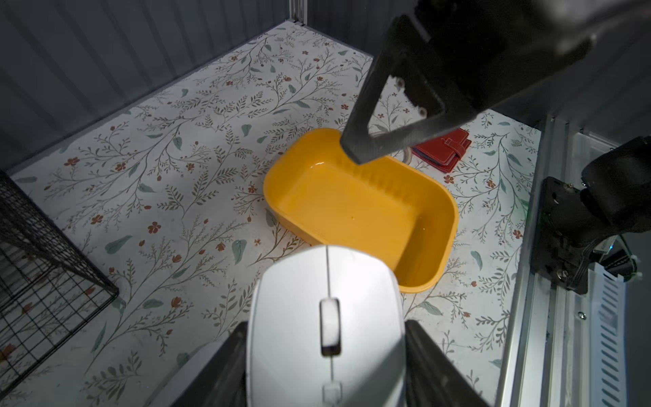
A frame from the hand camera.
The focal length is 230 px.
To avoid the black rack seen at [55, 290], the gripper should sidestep right.
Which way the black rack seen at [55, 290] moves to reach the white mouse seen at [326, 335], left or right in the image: right.
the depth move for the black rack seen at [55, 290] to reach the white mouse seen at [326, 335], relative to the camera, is closer
